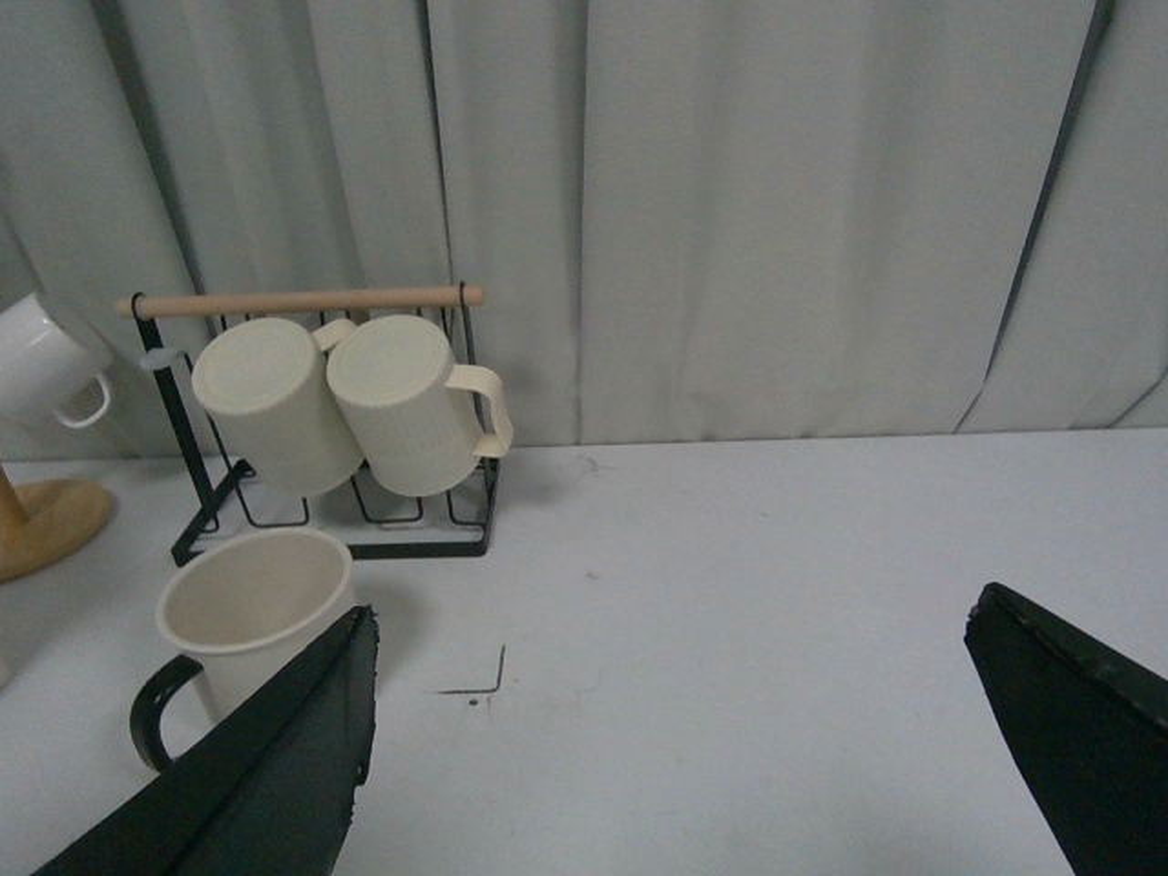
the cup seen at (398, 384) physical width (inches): 3.6
